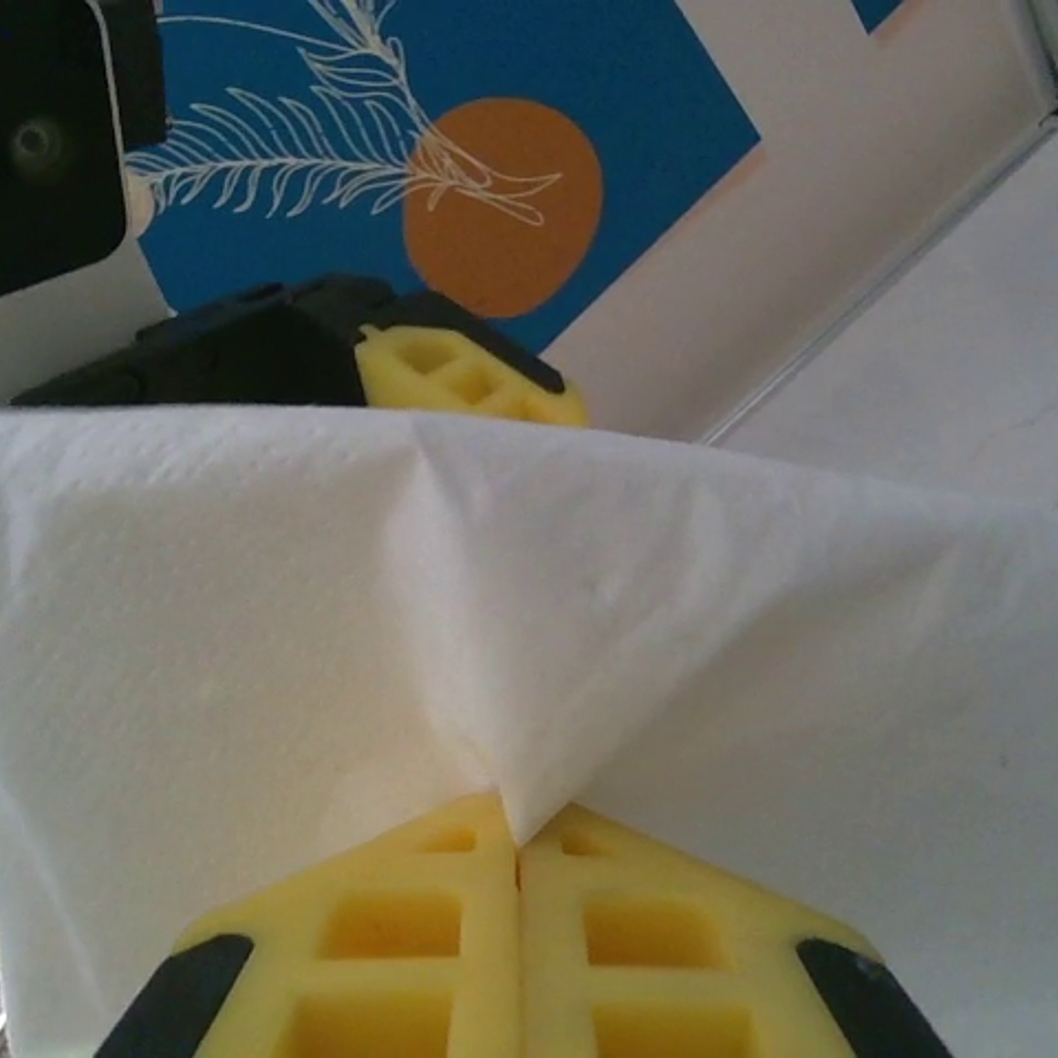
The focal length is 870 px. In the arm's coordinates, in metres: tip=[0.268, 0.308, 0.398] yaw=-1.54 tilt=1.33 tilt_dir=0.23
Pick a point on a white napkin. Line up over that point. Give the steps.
White napkin: pixel (239, 638)
Going straight down, the gripper lands at: (523, 838)
Gap right in the image ~ -0.007 m
Gap up in the image ~ 0.008 m
Image right, in the arm's axes = (cos(yaw), sin(yaw)) = (cos(-1.54), sin(-1.54)) = (0.031, -1.000)
Image up, in the arm's axes = (-sin(yaw), cos(yaw)) = (1.000, 0.031)
Move = gap right * image right + gap up * image up = -0.007 * (0.031, -1.000) + 0.008 * (1.000, 0.031) = (0.008, 0.007) m
Goal = tip + move = (0.268, 0.308) + (0.008, 0.007) = (0.276, 0.315) m
Length of the move = sqrt(0.008**2 + 0.007**2) = 0.011 m
Lined up already (within 0.02 m)? 0.011 < 0.02, so yes
